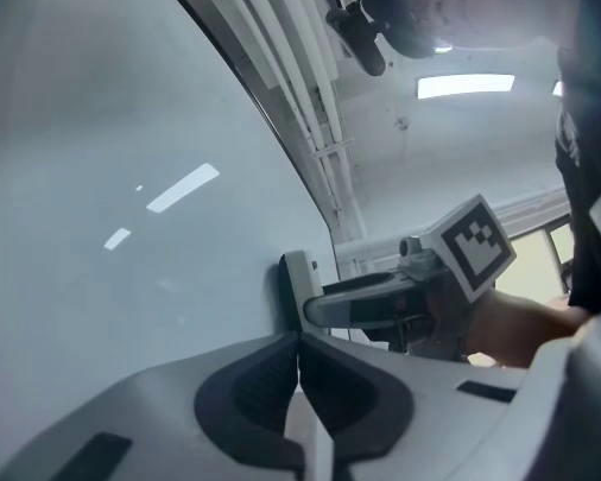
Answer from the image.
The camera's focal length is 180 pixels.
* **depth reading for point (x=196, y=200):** 11 cm
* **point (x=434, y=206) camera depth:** 215 cm
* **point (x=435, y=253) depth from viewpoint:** 13 cm
